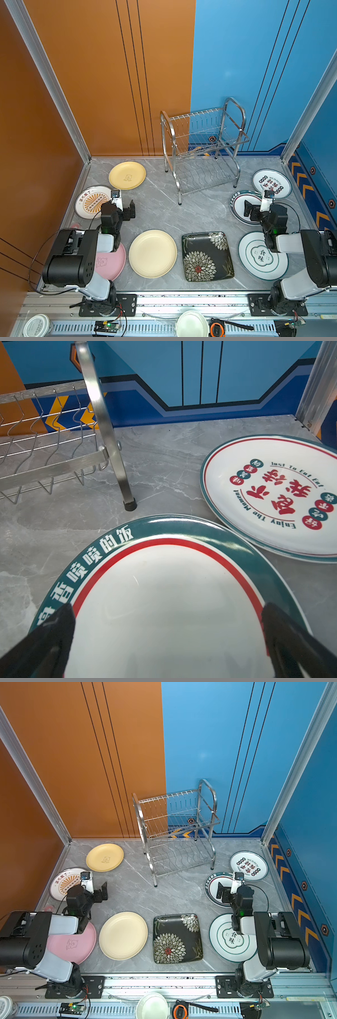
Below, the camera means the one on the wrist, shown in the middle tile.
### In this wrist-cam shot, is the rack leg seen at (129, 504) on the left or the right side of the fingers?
From what I can see, left.

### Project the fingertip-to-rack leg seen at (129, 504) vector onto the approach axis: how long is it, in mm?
Around 151 millimeters forward.

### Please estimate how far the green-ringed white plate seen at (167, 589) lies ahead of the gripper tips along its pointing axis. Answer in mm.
I'd say 59 millimeters.

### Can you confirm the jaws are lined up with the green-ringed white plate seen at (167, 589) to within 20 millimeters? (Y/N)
N

